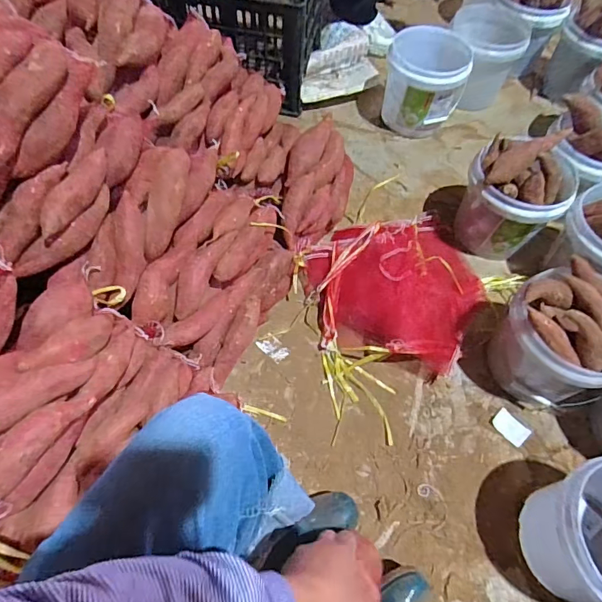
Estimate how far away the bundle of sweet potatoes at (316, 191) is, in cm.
97.9
